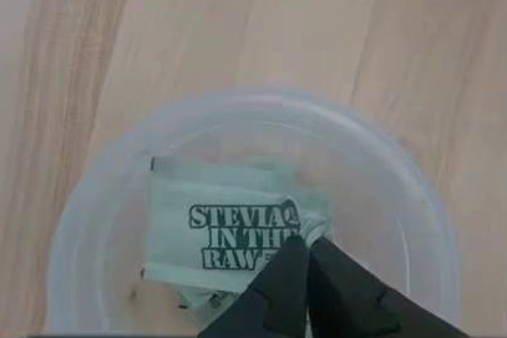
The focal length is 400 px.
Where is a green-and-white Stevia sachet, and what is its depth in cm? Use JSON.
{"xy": [228, 210], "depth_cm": 11.0}
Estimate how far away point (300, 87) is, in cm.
15.8
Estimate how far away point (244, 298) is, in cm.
7.1
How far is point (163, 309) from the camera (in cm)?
15.3
